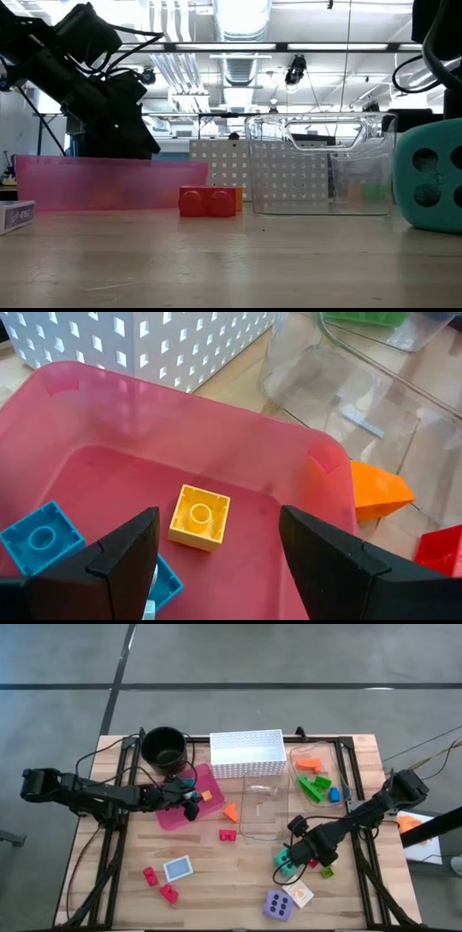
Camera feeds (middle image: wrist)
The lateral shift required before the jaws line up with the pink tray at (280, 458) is 4.6 cm to the right.
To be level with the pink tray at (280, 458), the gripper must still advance 8.3 cm.
